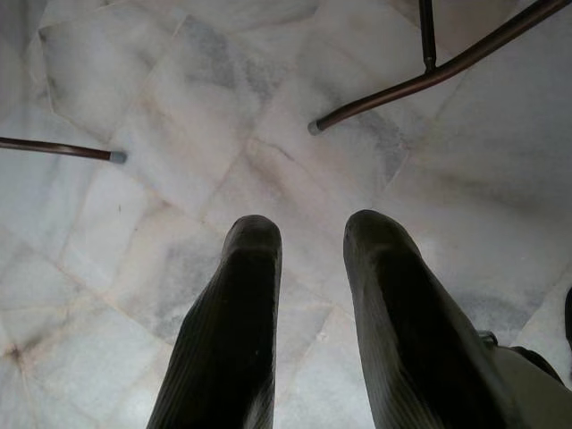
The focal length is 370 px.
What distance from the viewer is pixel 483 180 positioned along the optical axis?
2.038 ft

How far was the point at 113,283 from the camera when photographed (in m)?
0.75

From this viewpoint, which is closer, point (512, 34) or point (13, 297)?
point (512, 34)

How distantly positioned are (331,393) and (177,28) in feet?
2.60

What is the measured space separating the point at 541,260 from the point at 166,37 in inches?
32.99

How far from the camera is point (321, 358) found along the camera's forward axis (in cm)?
65.8

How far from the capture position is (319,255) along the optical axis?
0.67 meters

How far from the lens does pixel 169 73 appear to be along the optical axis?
764 millimetres

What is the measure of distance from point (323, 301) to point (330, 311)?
21mm

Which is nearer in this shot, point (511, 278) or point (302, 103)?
point (511, 278)

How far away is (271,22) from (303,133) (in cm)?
23.7

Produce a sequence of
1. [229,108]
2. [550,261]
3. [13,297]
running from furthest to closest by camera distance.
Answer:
[13,297] → [229,108] → [550,261]

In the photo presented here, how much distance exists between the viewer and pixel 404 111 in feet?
2.14

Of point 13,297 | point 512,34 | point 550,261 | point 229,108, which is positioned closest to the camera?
point 512,34

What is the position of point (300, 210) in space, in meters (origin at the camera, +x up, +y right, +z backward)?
(0.008, 0.023, -0.681)

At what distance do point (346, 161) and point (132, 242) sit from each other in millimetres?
462

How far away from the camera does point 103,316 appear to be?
29.76 inches

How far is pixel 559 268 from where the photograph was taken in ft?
1.94

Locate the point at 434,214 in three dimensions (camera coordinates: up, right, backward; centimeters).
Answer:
(0.1, 25.6, -63.3)

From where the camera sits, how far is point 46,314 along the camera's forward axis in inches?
30.97

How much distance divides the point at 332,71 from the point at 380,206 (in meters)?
0.27

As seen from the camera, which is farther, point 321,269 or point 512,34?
point 321,269

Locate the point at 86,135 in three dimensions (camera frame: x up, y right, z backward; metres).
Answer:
(0.176, -0.447, -0.802)
